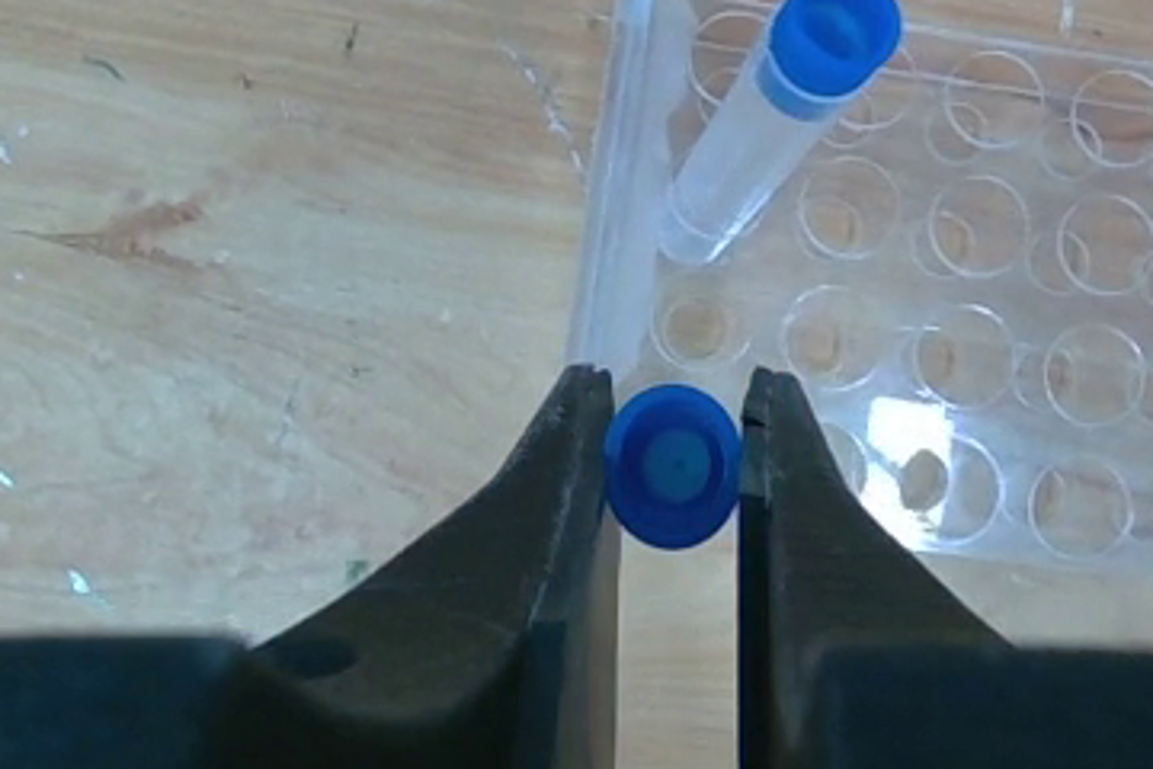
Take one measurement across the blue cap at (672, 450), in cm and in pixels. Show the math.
Actual size ≈ 1.5 cm
Edges: (672, 386), (672, 549)
Size in the image = 549 − 386 = 163 px
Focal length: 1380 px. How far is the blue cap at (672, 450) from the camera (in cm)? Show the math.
Distance from the camera = focal length × actual size / size in the image = 1380 × 1.5 / 163 = 12.7 cm
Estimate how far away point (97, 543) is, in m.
0.22
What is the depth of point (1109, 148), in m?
0.23
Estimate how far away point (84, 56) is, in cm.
22.8
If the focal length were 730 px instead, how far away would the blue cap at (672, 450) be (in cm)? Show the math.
Distance from the camera = focal length × actual size / size in the image = 730 × 1.5 / 163 = 6.7 cm
